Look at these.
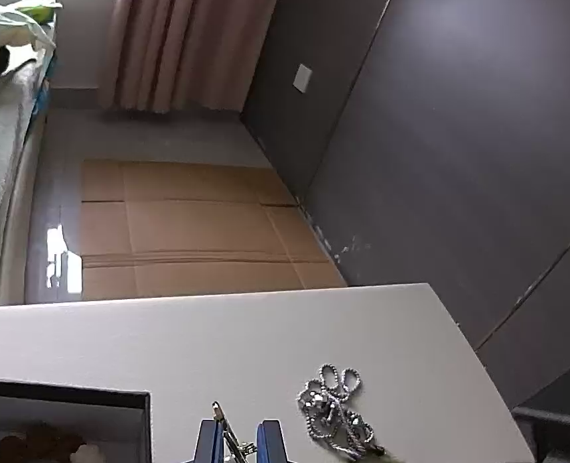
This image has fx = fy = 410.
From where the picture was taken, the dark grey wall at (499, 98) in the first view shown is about 70.2cm away.
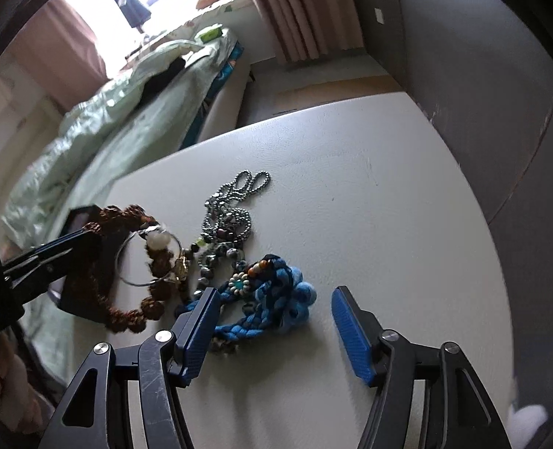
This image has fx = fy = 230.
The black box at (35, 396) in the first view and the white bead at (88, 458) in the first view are 3.9cm apart.
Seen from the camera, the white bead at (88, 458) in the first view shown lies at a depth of 15.1cm.
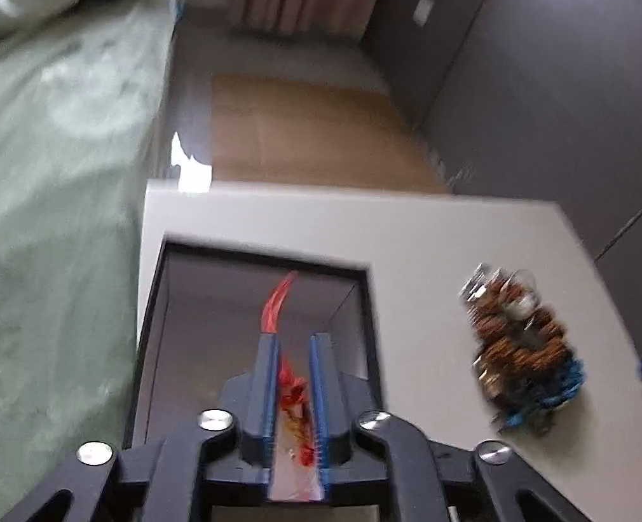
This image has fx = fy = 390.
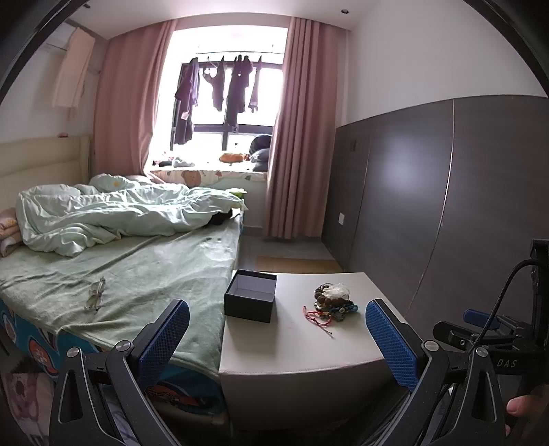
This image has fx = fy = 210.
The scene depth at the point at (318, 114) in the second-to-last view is 117.4cm.
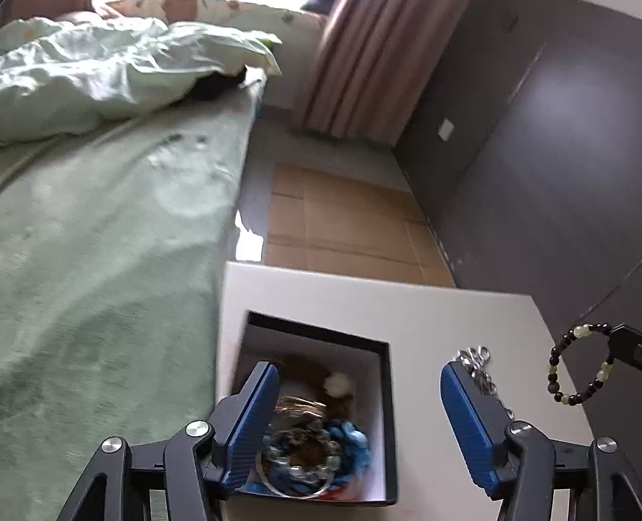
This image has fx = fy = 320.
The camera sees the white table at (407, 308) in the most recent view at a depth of 32.5cm.
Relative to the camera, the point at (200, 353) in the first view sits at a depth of 26.5cm.
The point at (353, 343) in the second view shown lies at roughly 7.7cm from the camera.
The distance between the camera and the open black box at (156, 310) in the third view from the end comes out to 16.4cm.
